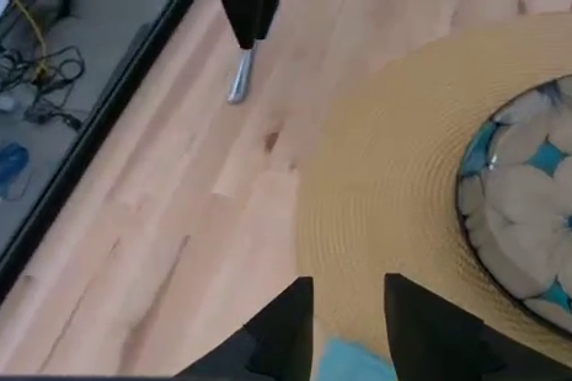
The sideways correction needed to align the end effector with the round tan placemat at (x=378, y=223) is 43 mm to the right.
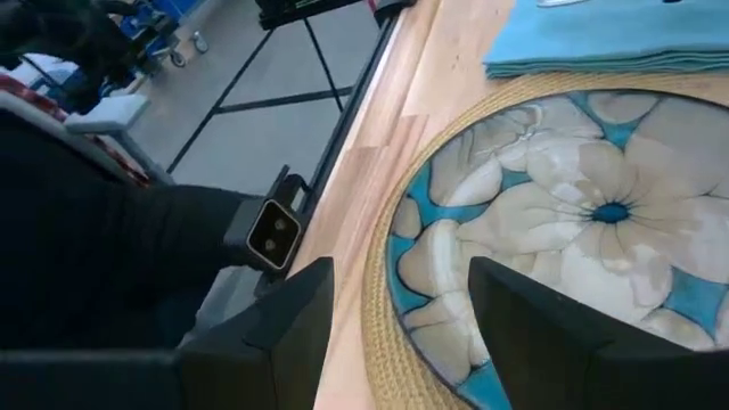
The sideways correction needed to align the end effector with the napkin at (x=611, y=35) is 175 mm to the right.
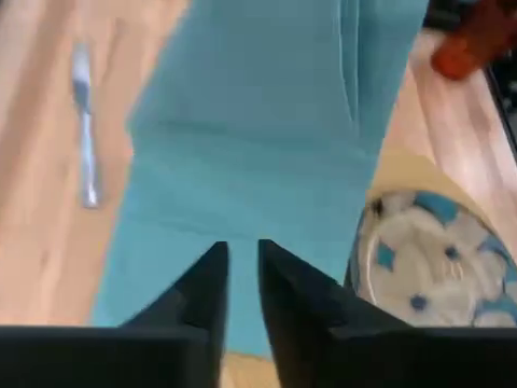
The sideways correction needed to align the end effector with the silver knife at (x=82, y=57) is 160 mm to the left.
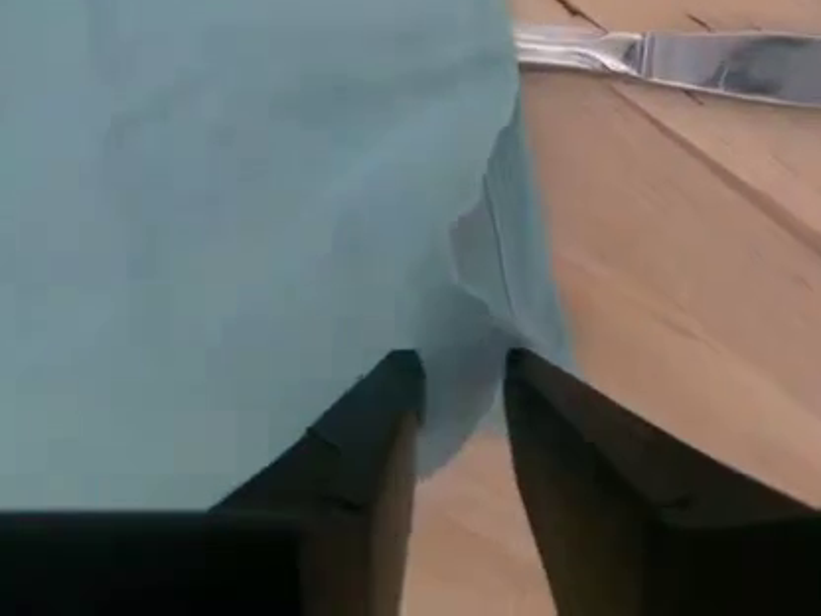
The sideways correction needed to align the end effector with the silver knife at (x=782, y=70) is 100 mm to the right.
